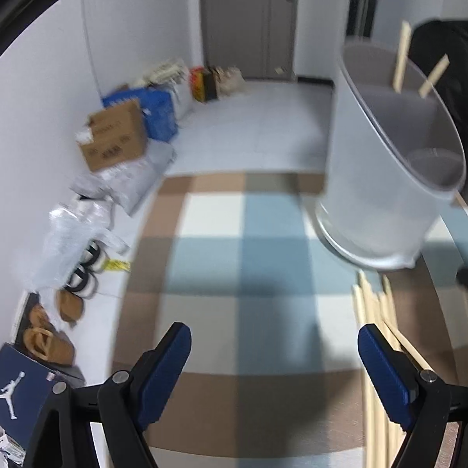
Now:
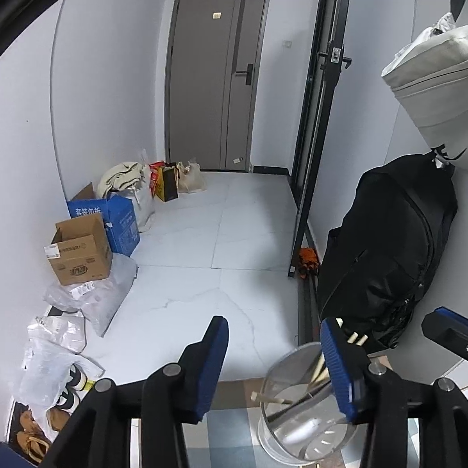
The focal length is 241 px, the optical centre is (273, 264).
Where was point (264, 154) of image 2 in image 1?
[308, 65]
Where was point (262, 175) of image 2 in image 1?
[306, 84]
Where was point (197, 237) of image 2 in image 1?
[238, 127]
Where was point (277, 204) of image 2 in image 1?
[323, 107]
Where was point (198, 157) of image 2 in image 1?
[239, 64]
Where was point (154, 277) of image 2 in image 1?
[192, 160]
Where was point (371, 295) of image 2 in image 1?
hidden
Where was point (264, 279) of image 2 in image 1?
[309, 163]
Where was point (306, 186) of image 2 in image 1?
hidden
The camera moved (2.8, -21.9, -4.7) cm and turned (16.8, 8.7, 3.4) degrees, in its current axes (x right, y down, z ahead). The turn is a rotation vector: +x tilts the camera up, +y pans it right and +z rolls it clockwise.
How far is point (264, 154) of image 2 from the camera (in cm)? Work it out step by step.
Same point in image 1: (308, 65)
Lens distortion: too large to triangulate
Estimated depth ≈ 219.6 cm
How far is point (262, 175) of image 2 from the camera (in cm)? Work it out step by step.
Same point in image 1: (306, 84)
Lens distortion: too large to triangulate
Estimated depth ≈ 226.5 cm
